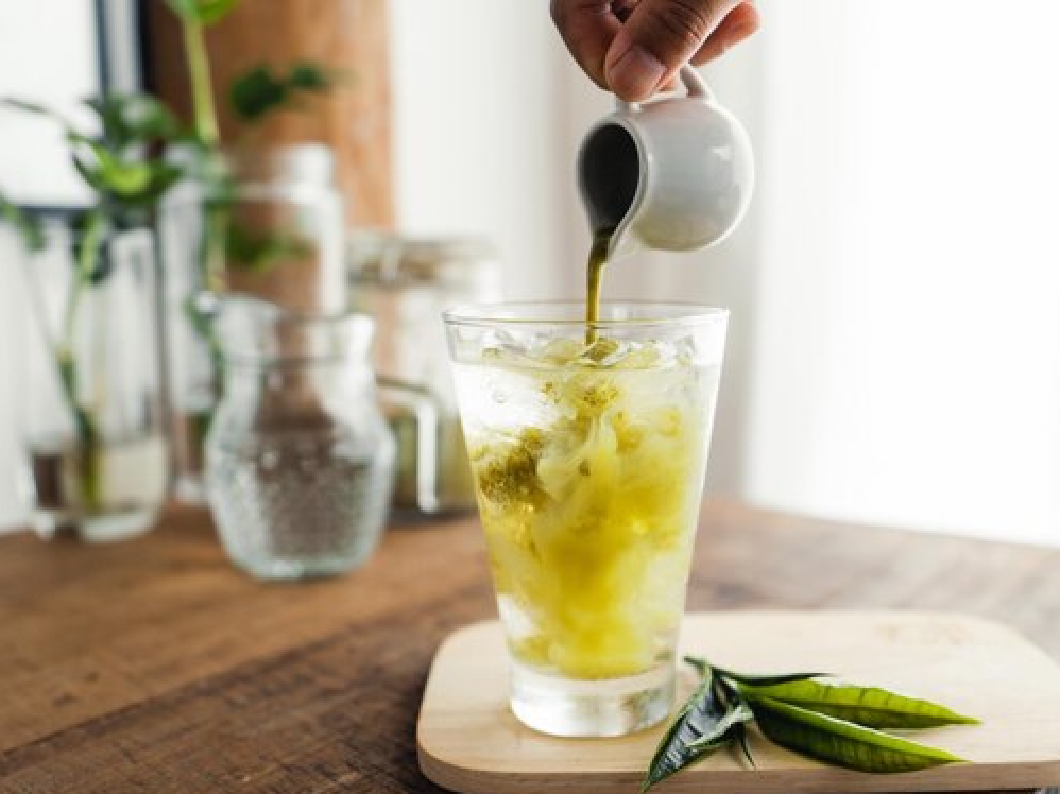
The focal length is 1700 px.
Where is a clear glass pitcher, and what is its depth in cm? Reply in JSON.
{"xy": [296, 442], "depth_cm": 75.6}
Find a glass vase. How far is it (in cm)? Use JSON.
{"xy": [94, 387], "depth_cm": 82.9}
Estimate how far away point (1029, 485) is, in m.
0.982
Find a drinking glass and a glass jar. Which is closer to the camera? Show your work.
Drinking glass: at (589, 493), depth ≈ 56.6 cm
Glass jar: at (249, 255), depth ≈ 87.3 cm
Depths: 56.6 < 87.3
Closer: drinking glass
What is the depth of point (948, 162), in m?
0.994
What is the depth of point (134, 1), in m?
0.942
